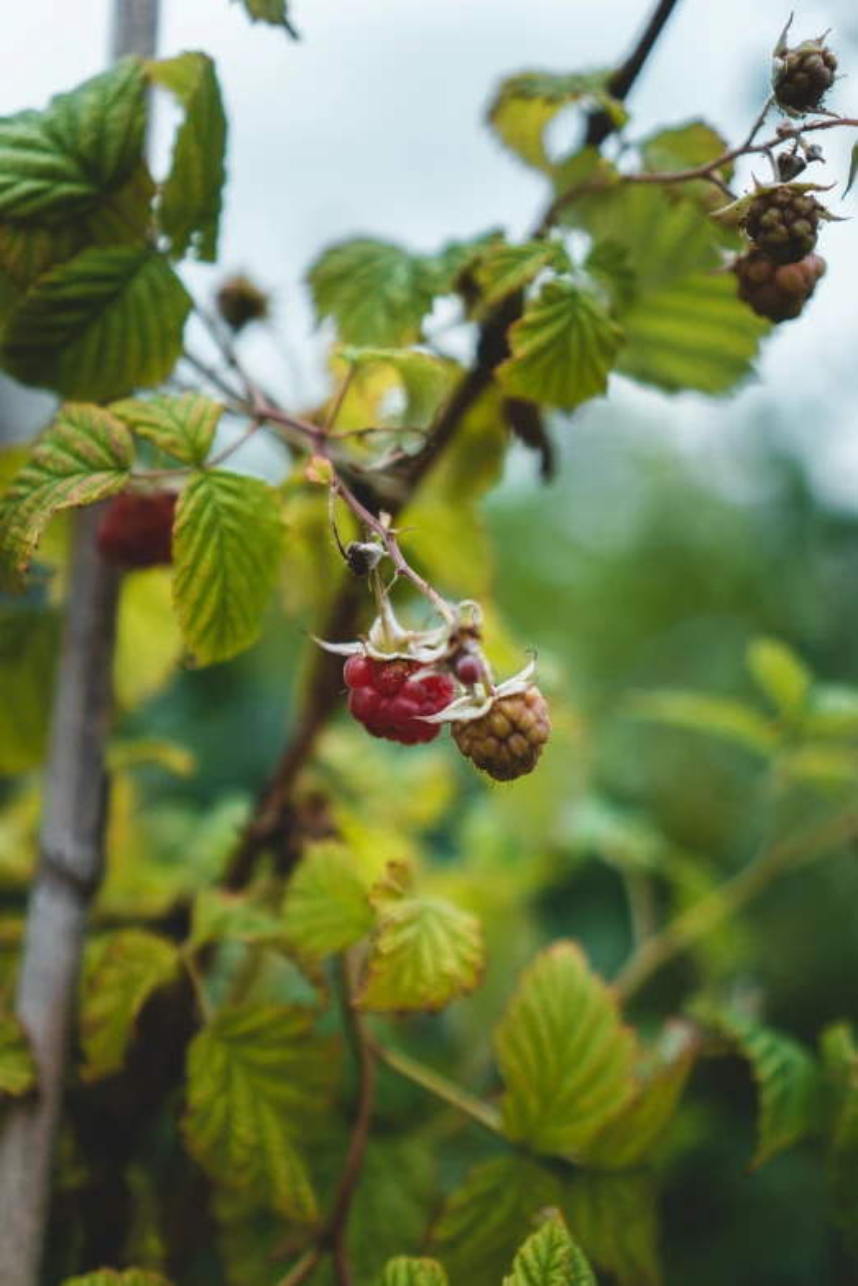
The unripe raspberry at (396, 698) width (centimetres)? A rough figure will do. Something like 2 cm.
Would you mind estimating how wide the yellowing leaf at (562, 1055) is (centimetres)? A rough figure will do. I'd estimate 3 cm.
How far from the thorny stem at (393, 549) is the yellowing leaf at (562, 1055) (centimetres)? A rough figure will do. roughly 15 cm
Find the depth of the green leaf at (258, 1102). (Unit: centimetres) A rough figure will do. The camera is 33 cm from the green leaf at (258, 1102).
